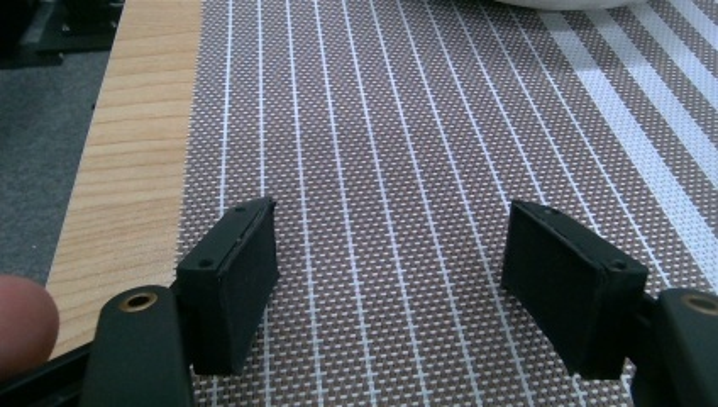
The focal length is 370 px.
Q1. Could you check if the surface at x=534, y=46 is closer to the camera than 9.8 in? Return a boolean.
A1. true

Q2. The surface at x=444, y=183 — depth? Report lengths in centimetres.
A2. 12.1

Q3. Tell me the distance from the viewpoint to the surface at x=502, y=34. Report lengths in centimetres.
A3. 16.1

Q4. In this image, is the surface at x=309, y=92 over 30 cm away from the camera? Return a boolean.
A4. false

